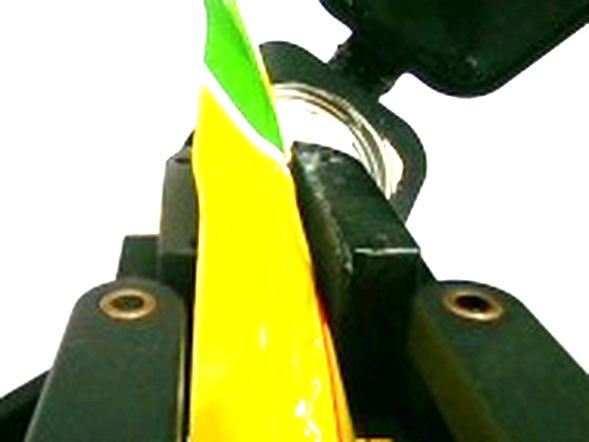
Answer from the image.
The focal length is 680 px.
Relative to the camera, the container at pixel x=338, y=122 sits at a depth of 237 millimetres.
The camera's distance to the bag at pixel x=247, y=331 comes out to 85 millimetres.
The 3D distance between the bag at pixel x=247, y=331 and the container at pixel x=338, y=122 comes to 160 millimetres.
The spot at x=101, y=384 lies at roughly 62 millimetres from the camera.
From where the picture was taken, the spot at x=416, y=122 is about 355 millimetres away.
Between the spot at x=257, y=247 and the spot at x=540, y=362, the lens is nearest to the spot at x=540, y=362.
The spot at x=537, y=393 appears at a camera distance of 66 millimetres.
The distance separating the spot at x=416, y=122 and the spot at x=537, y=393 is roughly 299 millimetres.
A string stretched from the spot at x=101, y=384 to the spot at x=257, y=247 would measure 36 millimetres.
